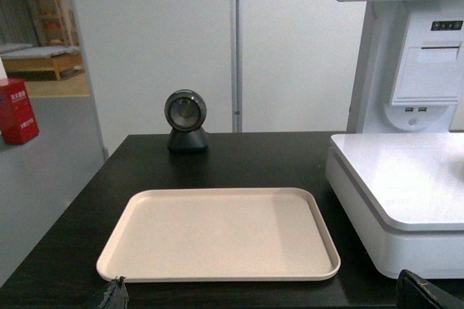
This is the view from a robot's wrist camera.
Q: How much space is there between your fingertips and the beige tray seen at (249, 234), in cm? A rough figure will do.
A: 38 cm
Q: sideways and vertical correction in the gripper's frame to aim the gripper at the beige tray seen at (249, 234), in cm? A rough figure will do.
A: 2 cm right, then 21 cm down
